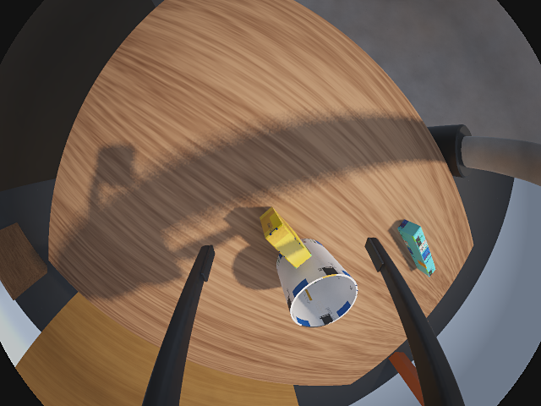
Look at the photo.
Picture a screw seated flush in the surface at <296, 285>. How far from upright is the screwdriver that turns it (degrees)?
About 90°.
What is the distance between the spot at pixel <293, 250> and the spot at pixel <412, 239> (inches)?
About 6.6 in.
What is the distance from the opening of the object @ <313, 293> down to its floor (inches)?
About 2.4 in.
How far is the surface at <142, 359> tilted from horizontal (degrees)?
About 90°.
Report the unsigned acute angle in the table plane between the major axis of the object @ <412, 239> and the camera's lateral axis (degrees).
About 45°.
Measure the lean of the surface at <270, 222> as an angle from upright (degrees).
About 0°.
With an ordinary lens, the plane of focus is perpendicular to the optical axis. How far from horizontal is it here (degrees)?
About 15°.
